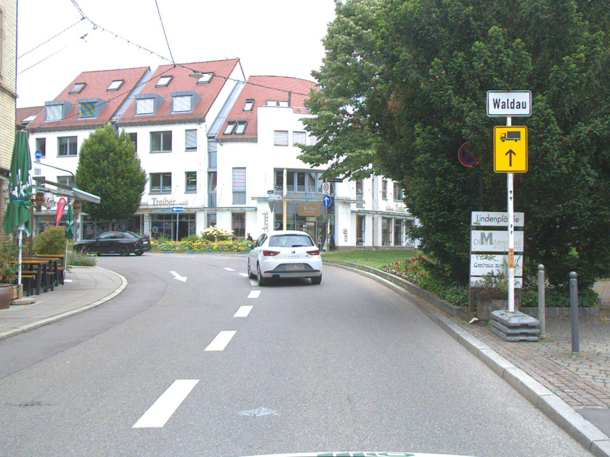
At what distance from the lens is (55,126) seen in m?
54.0

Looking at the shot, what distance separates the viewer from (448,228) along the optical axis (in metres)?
10.8

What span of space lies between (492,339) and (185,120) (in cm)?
4468

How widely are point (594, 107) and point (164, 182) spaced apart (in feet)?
160

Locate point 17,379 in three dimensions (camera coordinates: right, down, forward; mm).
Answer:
(-3030, 1527, 6664)

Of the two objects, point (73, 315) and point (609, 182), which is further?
point (73, 315)

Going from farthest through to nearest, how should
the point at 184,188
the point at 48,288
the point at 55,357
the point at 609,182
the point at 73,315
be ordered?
the point at 184,188
the point at 48,288
the point at 73,315
the point at 609,182
the point at 55,357

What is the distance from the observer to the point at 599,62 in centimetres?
851

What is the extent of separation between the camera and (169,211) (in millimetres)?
48574

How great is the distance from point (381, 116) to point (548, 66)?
3956 millimetres

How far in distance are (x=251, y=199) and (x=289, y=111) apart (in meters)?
7.21

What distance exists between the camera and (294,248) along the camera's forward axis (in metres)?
16.1

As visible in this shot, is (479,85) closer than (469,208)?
Yes

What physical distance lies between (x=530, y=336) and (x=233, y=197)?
42.0 metres

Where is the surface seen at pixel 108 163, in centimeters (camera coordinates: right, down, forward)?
(-1405, -443, 4486)

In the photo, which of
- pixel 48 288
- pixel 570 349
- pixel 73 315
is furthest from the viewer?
pixel 48 288

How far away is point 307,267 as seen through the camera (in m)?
15.8

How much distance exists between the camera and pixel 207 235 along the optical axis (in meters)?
41.3

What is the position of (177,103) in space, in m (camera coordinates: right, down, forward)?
(-10.40, -9.81, 50.88)

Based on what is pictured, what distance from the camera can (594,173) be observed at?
8415 millimetres

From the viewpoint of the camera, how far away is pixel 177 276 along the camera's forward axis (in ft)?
70.8

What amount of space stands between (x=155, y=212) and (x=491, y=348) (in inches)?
1804

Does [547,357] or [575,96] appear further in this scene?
[575,96]
